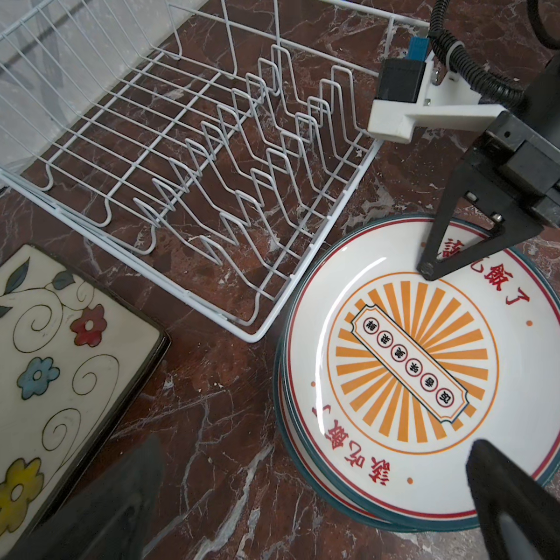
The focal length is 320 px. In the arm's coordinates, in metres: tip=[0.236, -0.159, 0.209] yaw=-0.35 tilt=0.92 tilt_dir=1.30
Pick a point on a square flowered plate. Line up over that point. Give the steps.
Square flowered plate: at (12, 391)
Spot straight below the gripper: (331, 450)
Error right in the picture: about -0.289 m
Error up in the picture: about 0.046 m
Picture right, in the arm's axes = (cos(yaw), sin(yaw)) = (cos(-0.35), sin(-0.35)) = (0.939, -0.343)
Picture up, in the arm's axes = (-sin(yaw), cos(yaw)) = (0.343, 0.939)
Move = error right * picture right + error up * picture up = -0.289 * (0.939, -0.343) + 0.046 * (0.343, 0.939) = (-0.256, 0.142) m
Goal = tip + move = (0.236, -0.159) + (-0.256, 0.142) = (-0.020, -0.017) m
Distance to move = sqrt((-0.256)^2 + 0.142^2) = 0.293 m
Lined up before the move (within 0.02 m)? 0.293 >= 0.02, so no
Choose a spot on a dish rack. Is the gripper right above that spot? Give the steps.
Dish rack: at (195, 146)
Spot straight below the gripper: (331, 450)
Error right in the picture: about -0.174 m
Error up in the picture: about 0.341 m
Picture right, in the arm's axes = (cos(yaw), sin(yaw)) = (cos(-0.35), sin(-0.35)) = (0.939, -0.343)
Picture up, in the arm's axes = (-sin(yaw), cos(yaw)) = (0.343, 0.939)
Move = error right * picture right + error up * picture up = -0.174 * (0.939, -0.343) + 0.341 * (0.343, 0.939) = (-0.046, 0.380) m
Goal = tip + move = (0.236, -0.159) + (-0.046, 0.380) = (0.190, 0.221) m
Distance to move = sqrt((-0.046)^2 + 0.380^2) = 0.383 m
Lined up (within 0.02 m)? 0.383 >= 0.02, so no
